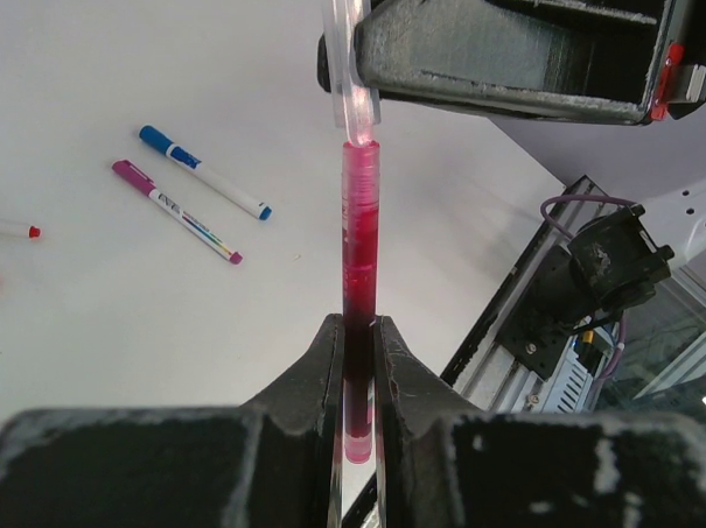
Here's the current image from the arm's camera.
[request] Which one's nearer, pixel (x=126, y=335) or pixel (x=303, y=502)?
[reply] Pixel (x=303, y=502)
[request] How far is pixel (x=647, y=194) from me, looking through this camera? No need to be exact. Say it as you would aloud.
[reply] Seventy centimetres
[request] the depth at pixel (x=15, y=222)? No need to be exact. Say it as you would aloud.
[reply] Thirty-five centimetres
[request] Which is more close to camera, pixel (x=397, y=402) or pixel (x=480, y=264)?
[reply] Pixel (x=397, y=402)
